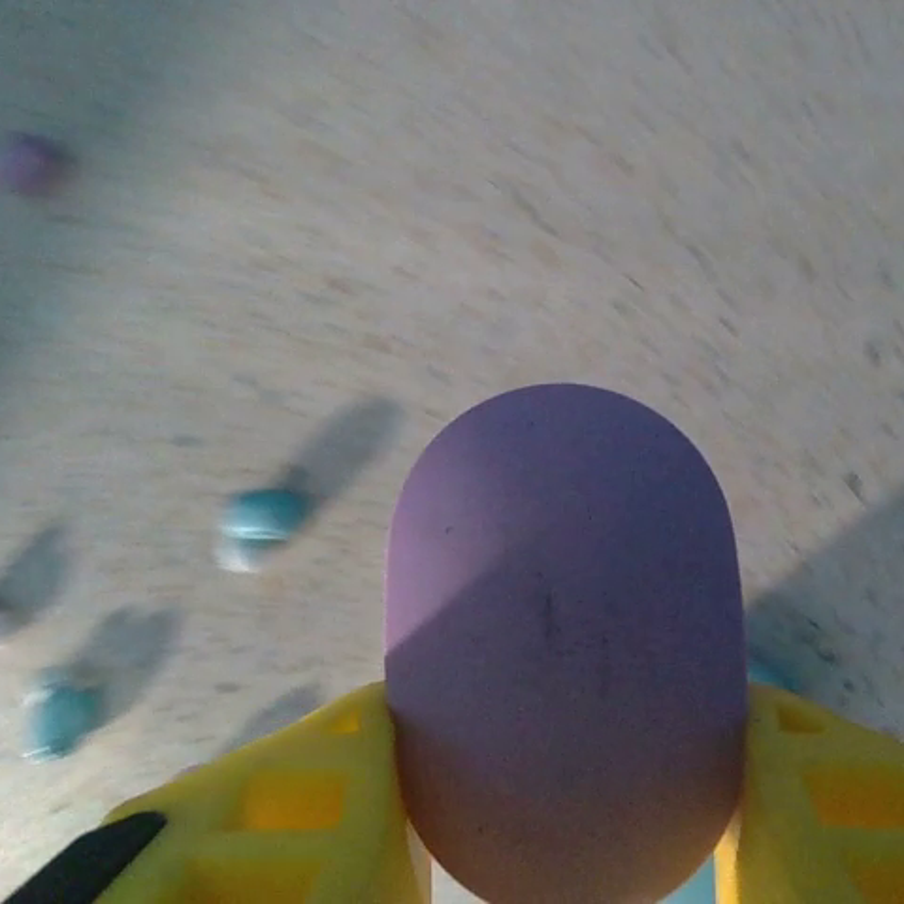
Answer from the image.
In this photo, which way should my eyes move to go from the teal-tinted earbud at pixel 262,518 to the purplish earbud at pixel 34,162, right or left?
left
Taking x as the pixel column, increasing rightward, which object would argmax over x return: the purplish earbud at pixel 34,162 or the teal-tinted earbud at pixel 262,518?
the teal-tinted earbud
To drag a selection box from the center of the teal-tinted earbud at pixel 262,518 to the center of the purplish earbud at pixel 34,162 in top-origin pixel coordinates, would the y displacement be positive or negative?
negative
